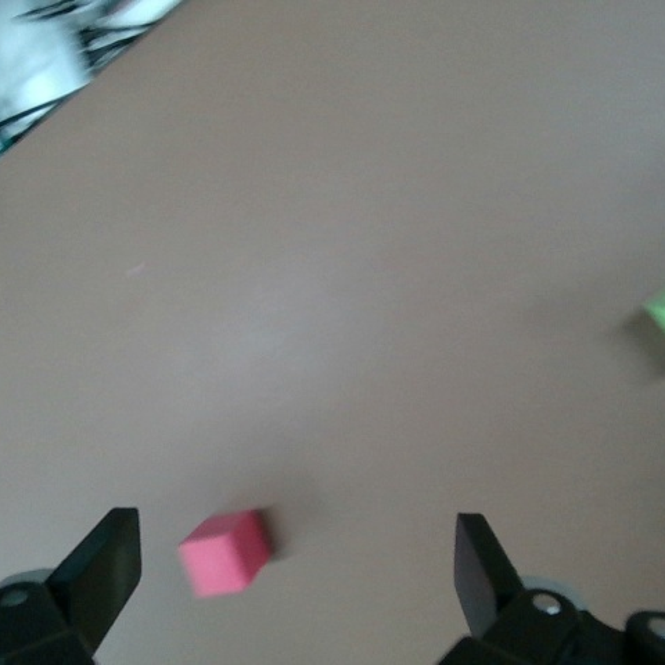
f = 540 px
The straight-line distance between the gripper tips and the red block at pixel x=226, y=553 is 0.409m.
